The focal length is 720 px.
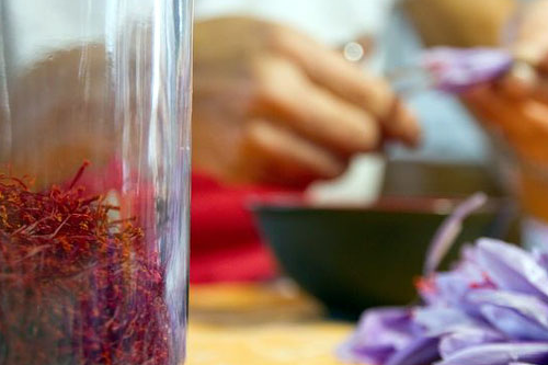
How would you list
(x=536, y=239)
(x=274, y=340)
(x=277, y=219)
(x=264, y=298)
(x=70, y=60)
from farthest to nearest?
1. (x=536, y=239)
2. (x=264, y=298)
3. (x=277, y=219)
4. (x=274, y=340)
5. (x=70, y=60)

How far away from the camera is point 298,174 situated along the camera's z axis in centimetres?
51

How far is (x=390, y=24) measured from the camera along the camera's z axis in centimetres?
134

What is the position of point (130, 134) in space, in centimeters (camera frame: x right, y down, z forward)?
(-4, -1, 21)

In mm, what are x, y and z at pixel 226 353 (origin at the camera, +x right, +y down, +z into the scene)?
(-24, 85, 355)

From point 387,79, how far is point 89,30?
14.8 inches

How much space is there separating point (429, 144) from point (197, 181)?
2.49ft

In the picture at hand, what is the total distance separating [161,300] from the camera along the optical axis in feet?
0.70

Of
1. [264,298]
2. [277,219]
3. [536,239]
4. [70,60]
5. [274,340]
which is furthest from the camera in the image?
[536,239]

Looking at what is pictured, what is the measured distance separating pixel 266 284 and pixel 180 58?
502 mm

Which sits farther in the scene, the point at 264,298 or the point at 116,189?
the point at 264,298

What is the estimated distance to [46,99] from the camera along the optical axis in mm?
209

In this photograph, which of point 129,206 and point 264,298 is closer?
point 129,206

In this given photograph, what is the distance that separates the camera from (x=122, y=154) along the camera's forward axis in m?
0.21

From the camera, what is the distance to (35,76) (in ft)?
0.68

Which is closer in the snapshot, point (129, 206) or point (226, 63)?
point (129, 206)

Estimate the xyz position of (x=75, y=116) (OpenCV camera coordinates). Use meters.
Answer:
(-0.06, -0.02, 0.21)

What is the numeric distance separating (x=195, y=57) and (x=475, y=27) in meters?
0.57

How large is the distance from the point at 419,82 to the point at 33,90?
0.36 m

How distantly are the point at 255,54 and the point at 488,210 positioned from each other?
0.70 ft

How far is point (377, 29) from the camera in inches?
43.0

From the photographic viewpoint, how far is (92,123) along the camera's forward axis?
0.68 ft

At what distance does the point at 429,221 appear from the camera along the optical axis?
441mm
